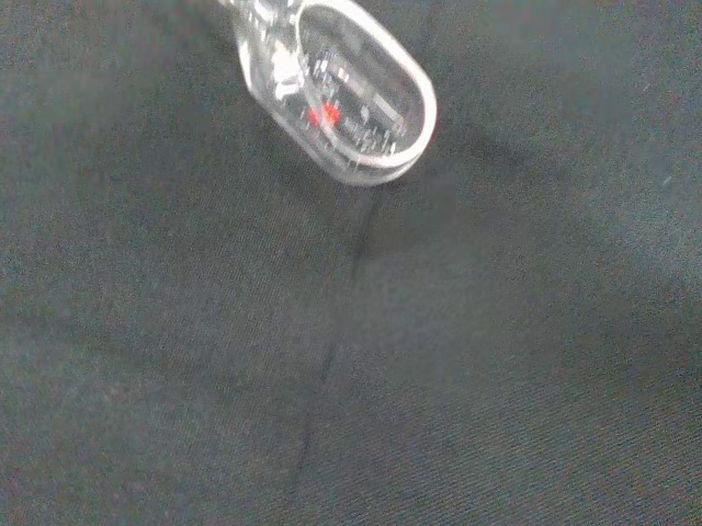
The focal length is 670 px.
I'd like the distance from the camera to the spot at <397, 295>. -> about 0.176 meters
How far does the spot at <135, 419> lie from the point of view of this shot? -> about 0.152 meters
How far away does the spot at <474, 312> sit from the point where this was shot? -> about 0.177 meters
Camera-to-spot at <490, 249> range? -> about 0.186 meters
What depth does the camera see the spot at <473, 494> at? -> about 0.155 meters
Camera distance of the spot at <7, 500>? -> about 0.141 meters
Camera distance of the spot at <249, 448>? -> about 0.153 meters
